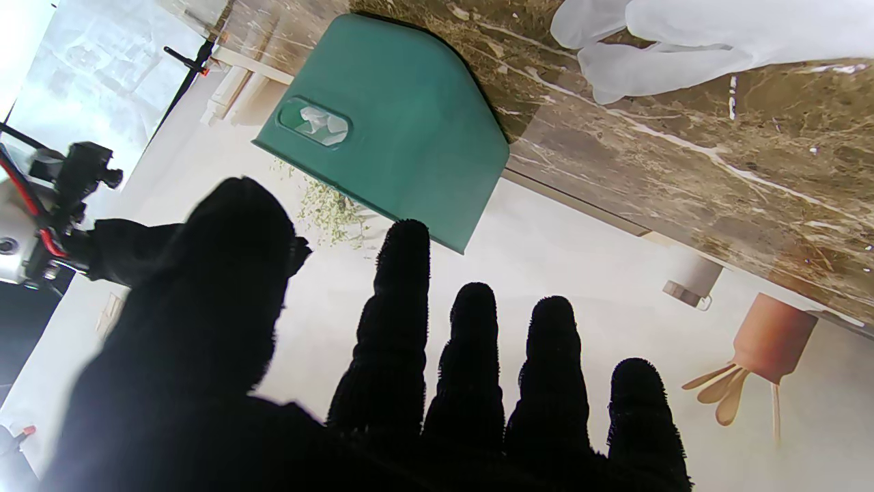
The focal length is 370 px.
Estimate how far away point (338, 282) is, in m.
0.734
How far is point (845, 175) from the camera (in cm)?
20.5
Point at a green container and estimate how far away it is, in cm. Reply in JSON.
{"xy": [417, 161], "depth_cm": 31.1}
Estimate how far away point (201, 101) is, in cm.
100.7
